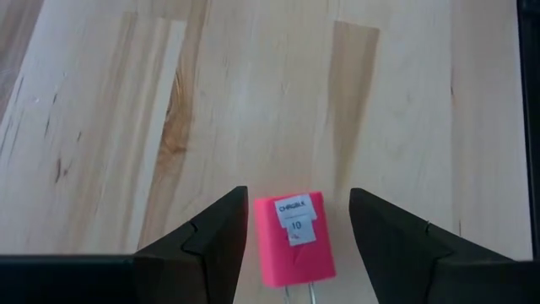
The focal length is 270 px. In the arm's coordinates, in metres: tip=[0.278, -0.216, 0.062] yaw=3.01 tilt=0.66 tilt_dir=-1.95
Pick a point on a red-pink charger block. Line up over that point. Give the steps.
Red-pink charger block: at (297, 263)
Spot straight below the gripper: (288, 205)
Gap right in the image ≈ 0.004 m
Gap up in the image ≈ -0.025 m
Image right, in the arm's axes = (cos(yaw), sin(yaw)) = (cos(3.01), sin(3.01)) = (-0.991, 0.131)
Image up, in the arm's axes = (-sin(yaw), cos(yaw)) = (-0.131, -0.991)
Move = gap right · image right + gap up · image up = 0.004 · (-0.991, 0.131) + (-0.025) · (-0.131, -0.991) = (-0.001, 0.025) m
Target = tip + move = (0.278, -0.216) + (-0.001, 0.025) = (0.277, -0.191) m
Length of the move = √((-0.001)² + 0.025²) = 0.025 m
Lined up before the move (within 0.02 m)? 0.025 ≥ 0.02, so no
